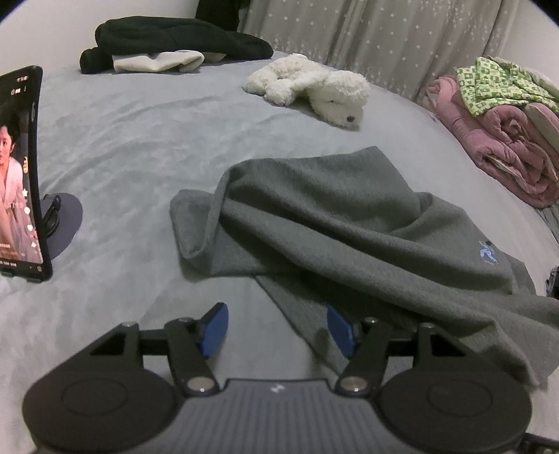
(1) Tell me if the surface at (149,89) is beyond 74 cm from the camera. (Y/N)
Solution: N
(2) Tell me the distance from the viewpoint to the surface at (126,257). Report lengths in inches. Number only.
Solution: 6.9
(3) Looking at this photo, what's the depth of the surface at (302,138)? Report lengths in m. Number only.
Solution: 0.380
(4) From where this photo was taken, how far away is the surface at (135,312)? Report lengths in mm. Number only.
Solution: 151
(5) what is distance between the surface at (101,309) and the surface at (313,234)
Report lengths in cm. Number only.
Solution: 16.5
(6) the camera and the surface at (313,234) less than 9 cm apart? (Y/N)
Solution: N
